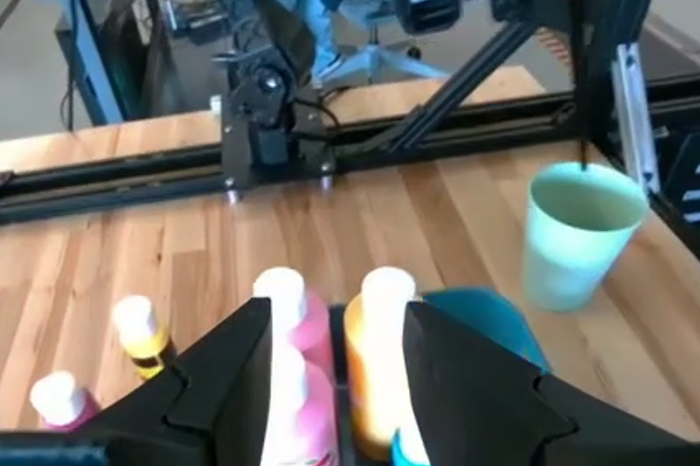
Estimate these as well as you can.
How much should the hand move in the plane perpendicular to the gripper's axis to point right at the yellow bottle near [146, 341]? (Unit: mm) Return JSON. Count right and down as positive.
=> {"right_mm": -116, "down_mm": 141}
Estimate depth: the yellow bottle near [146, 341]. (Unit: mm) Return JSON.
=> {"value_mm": 378}
